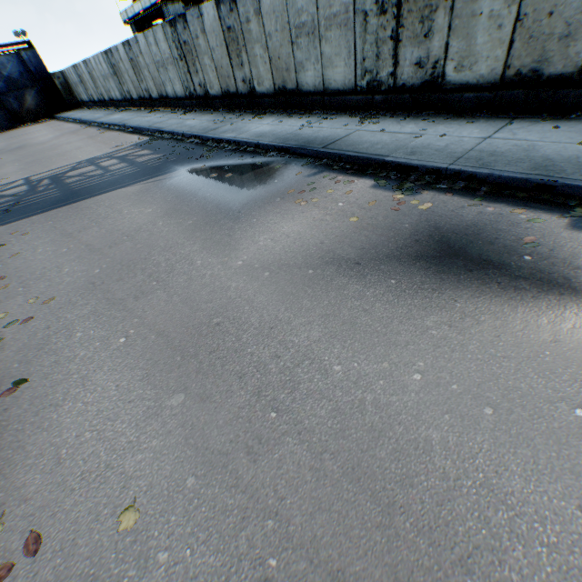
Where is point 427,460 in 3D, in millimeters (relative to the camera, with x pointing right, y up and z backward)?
(902, -1118, -1918)

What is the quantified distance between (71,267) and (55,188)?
6.01 m

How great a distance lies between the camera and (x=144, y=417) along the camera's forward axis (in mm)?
2514

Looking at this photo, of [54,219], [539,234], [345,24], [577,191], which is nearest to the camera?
[539,234]

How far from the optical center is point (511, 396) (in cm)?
213

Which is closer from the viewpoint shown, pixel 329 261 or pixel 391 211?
pixel 329 261

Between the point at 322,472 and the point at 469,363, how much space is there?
146 centimetres

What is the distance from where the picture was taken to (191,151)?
9430 mm

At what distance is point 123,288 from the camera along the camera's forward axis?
409 cm

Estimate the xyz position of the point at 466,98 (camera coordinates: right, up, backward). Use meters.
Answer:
(3.91, 4.30, -6.50)

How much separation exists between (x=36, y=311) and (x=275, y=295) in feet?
11.2

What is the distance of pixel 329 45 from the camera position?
26.7 ft

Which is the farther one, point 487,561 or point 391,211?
point 391,211

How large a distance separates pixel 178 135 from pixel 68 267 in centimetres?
879

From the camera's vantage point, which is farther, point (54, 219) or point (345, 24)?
point (345, 24)

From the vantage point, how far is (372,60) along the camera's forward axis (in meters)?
7.54

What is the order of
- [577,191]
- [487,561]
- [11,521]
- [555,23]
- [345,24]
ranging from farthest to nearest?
1. [345,24]
2. [555,23]
3. [577,191]
4. [11,521]
5. [487,561]

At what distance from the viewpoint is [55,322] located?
12.4 ft

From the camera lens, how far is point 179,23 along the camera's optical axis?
487 inches

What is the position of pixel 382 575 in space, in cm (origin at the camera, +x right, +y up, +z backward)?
(49, -153, -156)

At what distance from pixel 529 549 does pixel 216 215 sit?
5.43 m

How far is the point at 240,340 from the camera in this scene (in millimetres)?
2986

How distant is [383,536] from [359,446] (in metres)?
0.49
